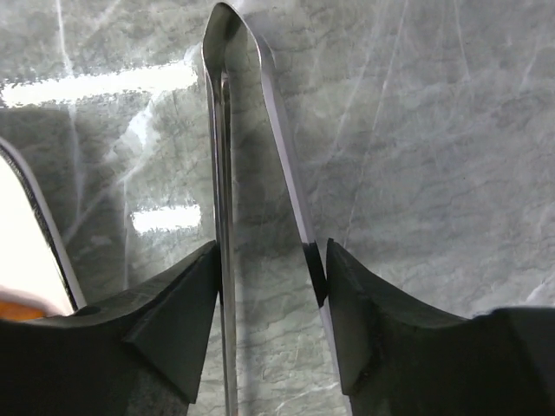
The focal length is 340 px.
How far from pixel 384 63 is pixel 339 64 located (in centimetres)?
1.7

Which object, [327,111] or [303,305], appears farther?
[303,305]

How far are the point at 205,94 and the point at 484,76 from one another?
0.109m

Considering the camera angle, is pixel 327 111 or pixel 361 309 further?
pixel 327 111

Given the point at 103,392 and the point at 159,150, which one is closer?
the point at 103,392

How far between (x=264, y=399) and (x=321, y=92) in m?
0.169

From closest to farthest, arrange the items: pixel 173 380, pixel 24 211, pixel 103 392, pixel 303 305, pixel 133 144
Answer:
1. pixel 103 392
2. pixel 173 380
3. pixel 24 211
4. pixel 133 144
5. pixel 303 305

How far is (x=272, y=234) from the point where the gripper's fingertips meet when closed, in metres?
0.008

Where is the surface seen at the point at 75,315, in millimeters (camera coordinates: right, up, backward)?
(-43, -22, -69)

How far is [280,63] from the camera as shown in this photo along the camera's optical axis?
12.8 centimetres

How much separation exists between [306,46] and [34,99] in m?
0.107

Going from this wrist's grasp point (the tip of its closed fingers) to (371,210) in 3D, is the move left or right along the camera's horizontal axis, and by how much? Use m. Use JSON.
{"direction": "right", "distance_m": 0.044}

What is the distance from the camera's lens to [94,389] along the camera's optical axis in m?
0.057

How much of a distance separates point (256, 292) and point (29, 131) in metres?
0.118

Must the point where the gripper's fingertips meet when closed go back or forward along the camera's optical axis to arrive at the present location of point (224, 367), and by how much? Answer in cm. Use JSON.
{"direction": "forward", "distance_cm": 3.1}

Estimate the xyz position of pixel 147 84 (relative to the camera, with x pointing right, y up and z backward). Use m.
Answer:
(-0.052, 0.047, -0.130)

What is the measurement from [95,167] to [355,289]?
11.7 cm

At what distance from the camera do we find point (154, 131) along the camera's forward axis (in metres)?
0.136

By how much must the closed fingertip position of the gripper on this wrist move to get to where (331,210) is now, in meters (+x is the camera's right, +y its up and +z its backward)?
(0.026, 0.017, -0.002)

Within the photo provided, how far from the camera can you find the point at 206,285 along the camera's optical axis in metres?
0.119

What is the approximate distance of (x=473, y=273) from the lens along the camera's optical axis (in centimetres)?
16.5

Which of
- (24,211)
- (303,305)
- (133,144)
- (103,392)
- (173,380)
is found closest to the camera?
(103,392)

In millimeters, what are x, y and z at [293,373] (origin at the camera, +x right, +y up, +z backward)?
(5, -92, -187)

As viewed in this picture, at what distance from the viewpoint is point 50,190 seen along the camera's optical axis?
145 millimetres

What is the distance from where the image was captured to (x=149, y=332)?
0.071m

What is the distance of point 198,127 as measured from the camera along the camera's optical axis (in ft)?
0.447

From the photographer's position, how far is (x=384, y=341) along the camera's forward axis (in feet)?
0.198
